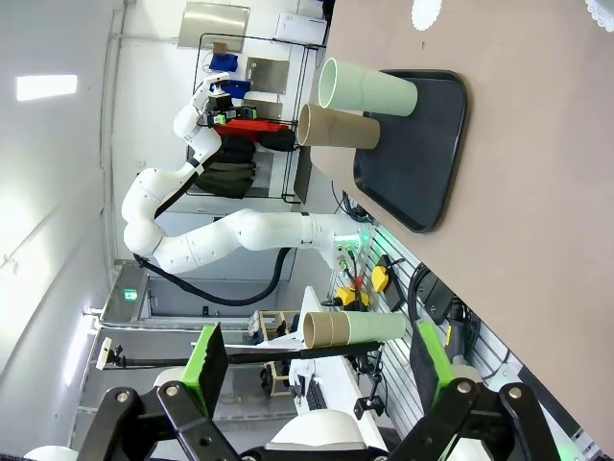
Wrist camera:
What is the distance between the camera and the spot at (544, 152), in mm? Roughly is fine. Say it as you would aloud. Three hundred twenty-three millimetres.
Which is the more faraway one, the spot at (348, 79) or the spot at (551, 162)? The spot at (348, 79).
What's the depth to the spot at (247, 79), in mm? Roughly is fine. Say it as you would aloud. Three thousand seven hundred one millimetres.
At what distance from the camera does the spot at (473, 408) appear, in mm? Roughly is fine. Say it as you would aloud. Eighty-three millimetres.
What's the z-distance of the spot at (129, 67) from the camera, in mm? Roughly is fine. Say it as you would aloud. Three thousand six hundred twenty-two millimetres.
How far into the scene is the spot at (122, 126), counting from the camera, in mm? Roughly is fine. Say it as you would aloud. Three thousand eight hundred eighty-one millimetres.
